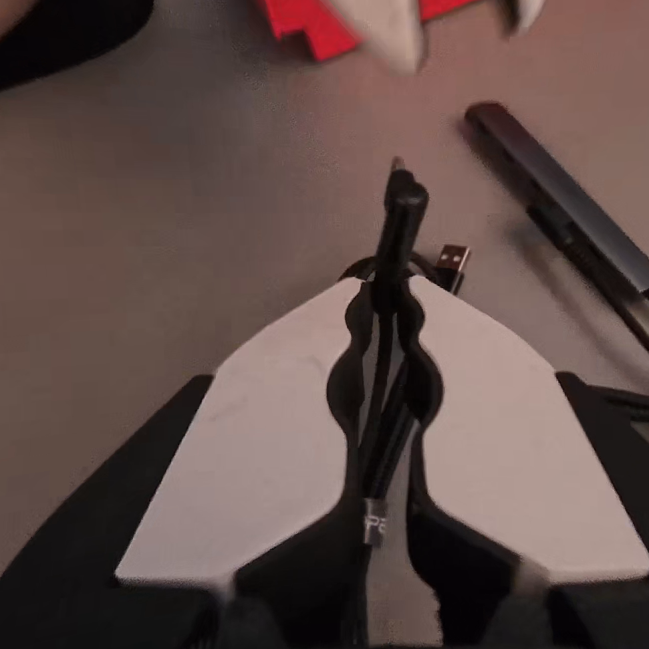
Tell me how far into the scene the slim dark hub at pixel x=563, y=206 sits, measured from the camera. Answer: 21.5 cm
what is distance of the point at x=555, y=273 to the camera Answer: 21.9 cm
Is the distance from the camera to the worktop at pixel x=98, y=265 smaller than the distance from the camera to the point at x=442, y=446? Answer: nope
